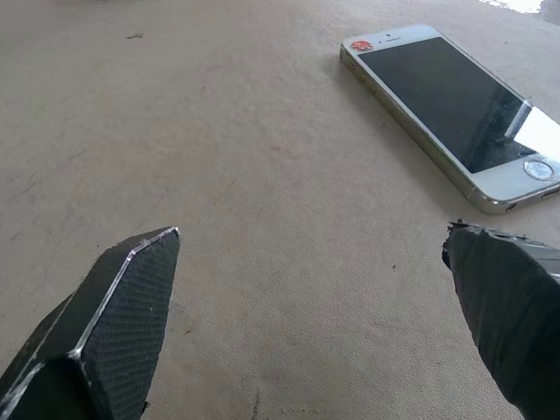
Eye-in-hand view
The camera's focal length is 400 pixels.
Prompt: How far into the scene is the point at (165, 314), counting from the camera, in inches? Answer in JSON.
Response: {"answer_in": 3.6}

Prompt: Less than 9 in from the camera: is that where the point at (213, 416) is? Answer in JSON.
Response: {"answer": true}

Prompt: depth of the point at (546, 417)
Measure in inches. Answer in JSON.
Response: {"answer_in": 2.6}

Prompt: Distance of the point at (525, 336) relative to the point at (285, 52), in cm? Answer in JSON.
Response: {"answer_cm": 17.6}

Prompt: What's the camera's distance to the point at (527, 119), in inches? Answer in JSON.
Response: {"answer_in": 6.4}

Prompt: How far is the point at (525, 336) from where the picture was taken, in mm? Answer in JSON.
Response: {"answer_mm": 70}

